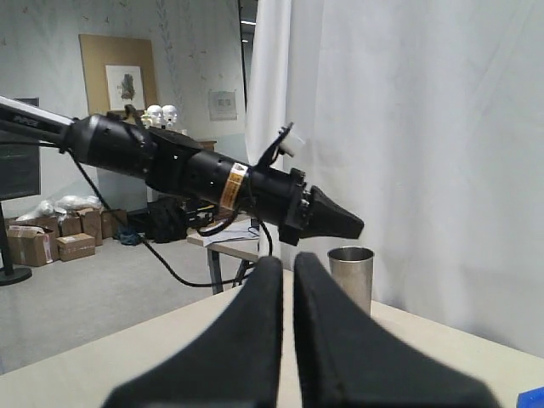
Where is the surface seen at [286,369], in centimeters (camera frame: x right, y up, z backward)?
(2.6, -31.6, -73.1)

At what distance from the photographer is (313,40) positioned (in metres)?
0.913

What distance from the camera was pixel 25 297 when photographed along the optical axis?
316.8 cm

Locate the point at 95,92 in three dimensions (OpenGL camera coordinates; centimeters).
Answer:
(-184.4, 100.3, -444.4)

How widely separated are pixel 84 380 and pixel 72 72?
13.738 feet

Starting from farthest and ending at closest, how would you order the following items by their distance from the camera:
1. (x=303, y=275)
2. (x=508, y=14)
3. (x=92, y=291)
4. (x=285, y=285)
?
(x=92, y=291), (x=285, y=285), (x=508, y=14), (x=303, y=275)

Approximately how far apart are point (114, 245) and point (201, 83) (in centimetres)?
216.2

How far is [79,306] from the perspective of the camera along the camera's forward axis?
2922 millimetres

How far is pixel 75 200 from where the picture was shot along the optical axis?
4.272 m

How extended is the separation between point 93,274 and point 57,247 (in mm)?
658

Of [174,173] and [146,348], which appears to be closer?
[174,173]

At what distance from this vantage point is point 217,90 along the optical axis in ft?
17.316

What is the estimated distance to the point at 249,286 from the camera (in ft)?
0.303

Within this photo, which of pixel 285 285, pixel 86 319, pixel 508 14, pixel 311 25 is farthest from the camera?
pixel 86 319

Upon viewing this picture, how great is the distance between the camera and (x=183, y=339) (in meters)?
0.865

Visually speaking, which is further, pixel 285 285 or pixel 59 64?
pixel 59 64

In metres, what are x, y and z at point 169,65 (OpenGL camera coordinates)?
(-1.172, 1.418, -4.874)

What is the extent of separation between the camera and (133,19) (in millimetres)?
4595

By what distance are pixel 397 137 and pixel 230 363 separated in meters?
0.784

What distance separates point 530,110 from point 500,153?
7.8cm

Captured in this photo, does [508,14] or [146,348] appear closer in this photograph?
[508,14]

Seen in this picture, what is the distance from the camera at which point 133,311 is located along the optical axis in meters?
2.786

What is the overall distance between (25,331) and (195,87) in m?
3.309
